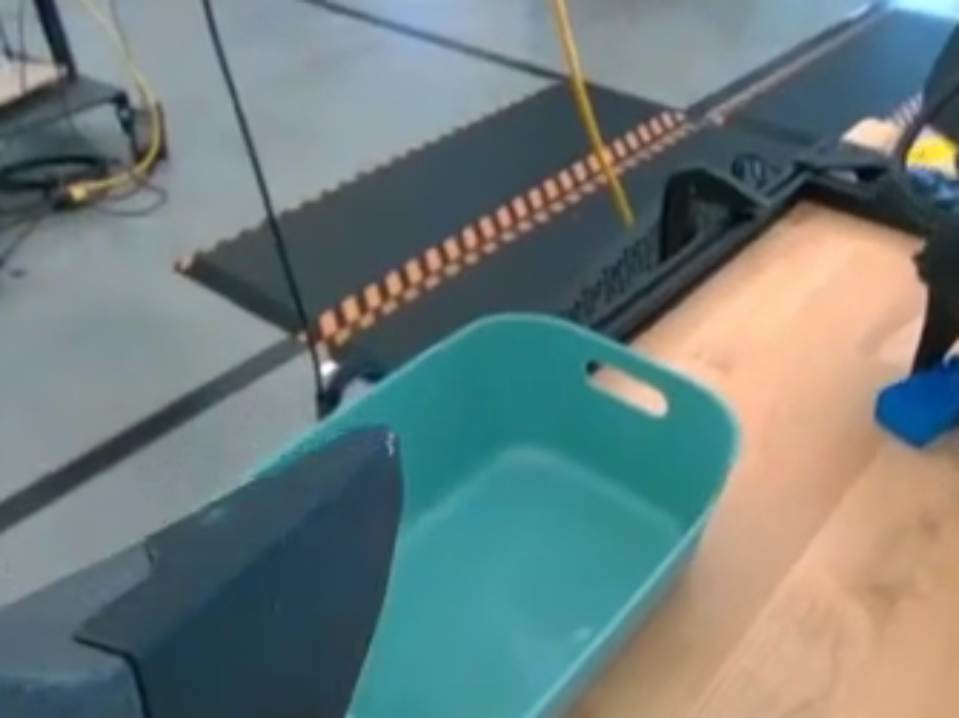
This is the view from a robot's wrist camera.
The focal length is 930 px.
Input: If the gripper pushed the blue block seen at (923, 404) sideways away from itself, which way would the blue block seen at (923, 404) slide, left or right, from the camera's view?
A. right
B. left
Output: A
Input: Scanning this image right to left, as in Arabic, would you reach the blue block seen at (923, 404) after or before the centre?
A. after
B. before
Output: B
